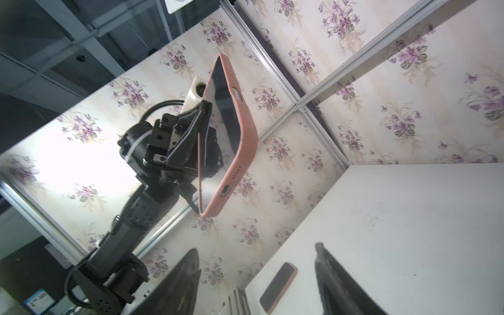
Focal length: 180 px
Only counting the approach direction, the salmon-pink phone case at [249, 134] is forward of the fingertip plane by 0.030m.
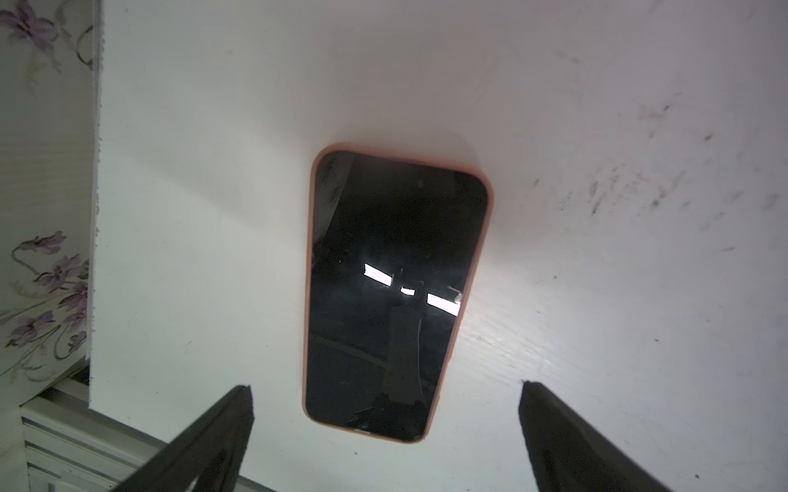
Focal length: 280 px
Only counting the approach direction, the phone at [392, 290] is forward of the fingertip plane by 0.047m.
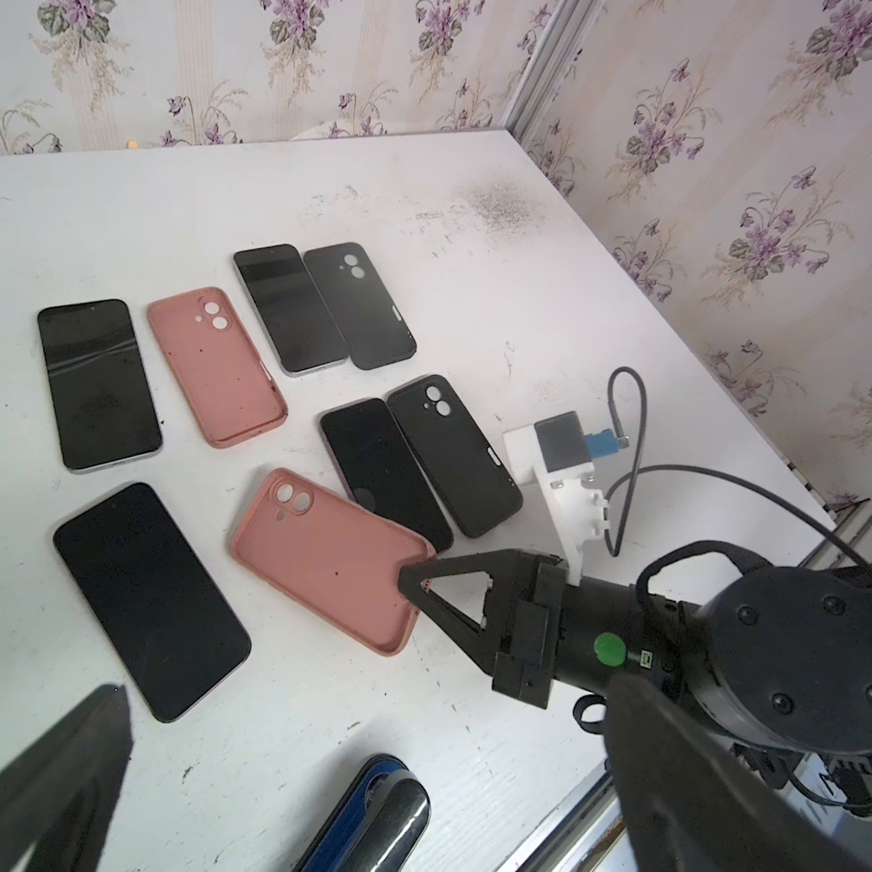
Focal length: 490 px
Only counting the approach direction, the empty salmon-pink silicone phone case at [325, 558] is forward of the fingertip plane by 0.233m.
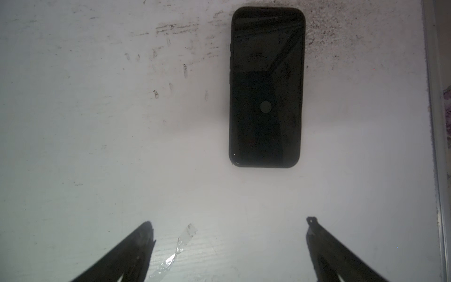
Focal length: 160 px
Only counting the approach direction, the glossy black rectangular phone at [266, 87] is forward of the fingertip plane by 0.107m.
